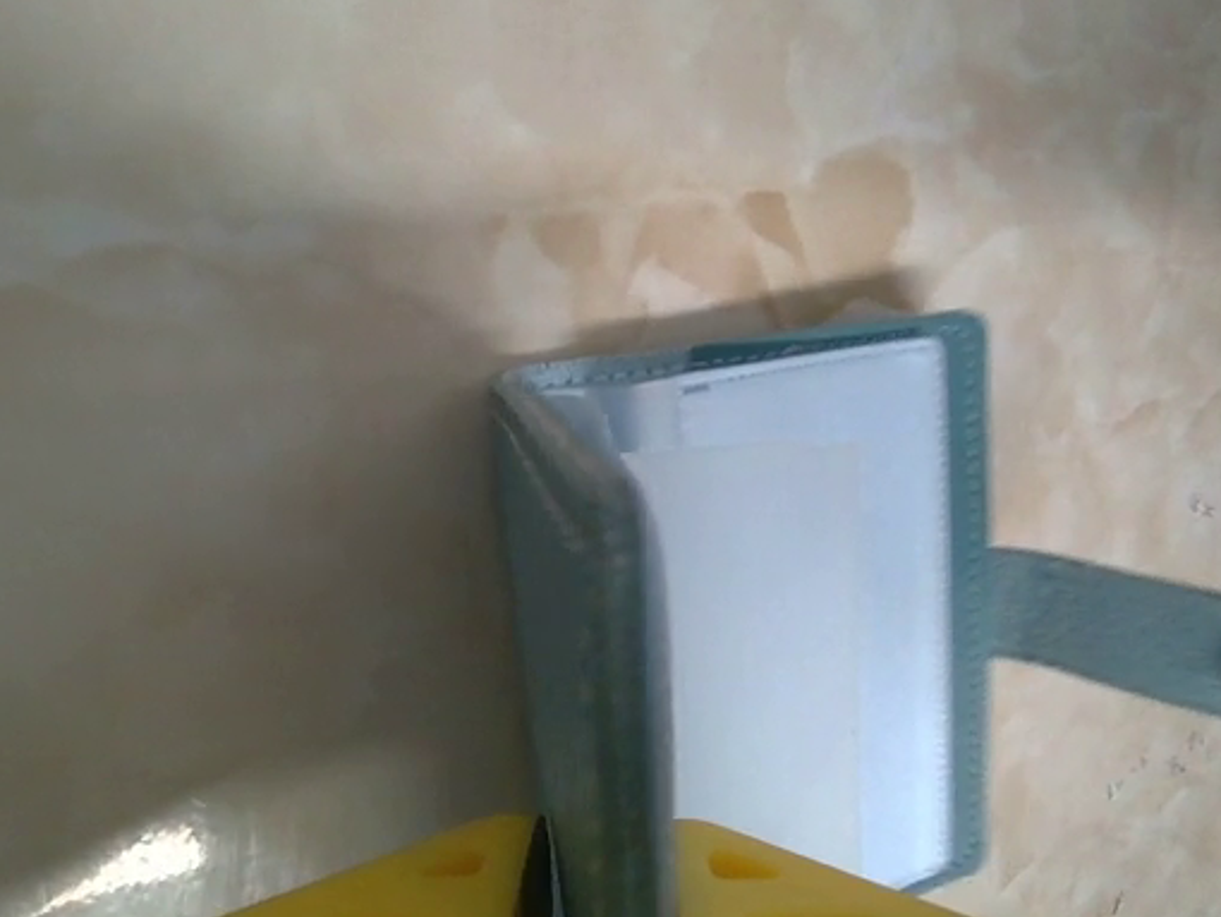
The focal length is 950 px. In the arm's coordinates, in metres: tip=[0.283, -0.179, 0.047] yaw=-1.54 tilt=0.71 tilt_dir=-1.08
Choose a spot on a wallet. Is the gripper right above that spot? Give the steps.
Wallet: pixel (800, 609)
Going straight down, the gripper lands at: (433, 749)
Offset right in the picture ≈ 0.058 m
Offset up in the picture ≈ 0.011 m
Picture right, in the arm's axes = (cos(yaw), sin(yaw)) = (cos(-1.54), sin(-1.54)) = (0.031, -1.000)
Picture up, in the arm's axes = (-sin(yaw), cos(yaw)) = (1.000, 0.031)
Move = offset right * picture right + offset up * picture up = 0.058 * (0.031, -1.000) + 0.011 * (1.000, 0.031) = (0.013, -0.058) m
New position = tip + move = (0.283, -0.179) + (0.013, -0.058) = (0.296, -0.237) m
Length of the move = sqrt(0.013^2 + (-0.058)^2) = 0.059 m
Lined up (within 0.02 m)? 0.059 >= 0.02, so no
